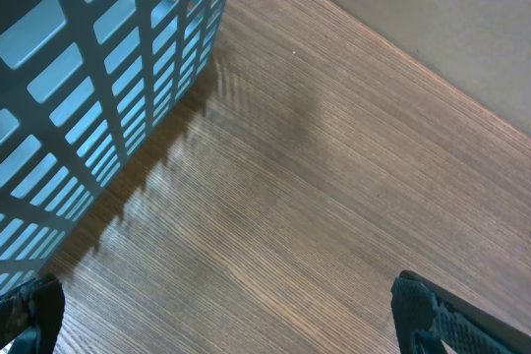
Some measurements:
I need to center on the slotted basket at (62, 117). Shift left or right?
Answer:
left
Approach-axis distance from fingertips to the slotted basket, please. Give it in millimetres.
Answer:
74 millimeters
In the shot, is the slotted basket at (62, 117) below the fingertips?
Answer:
no
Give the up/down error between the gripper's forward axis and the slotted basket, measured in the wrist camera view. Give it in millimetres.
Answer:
up by 32 millimeters
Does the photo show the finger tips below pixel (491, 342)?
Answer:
no
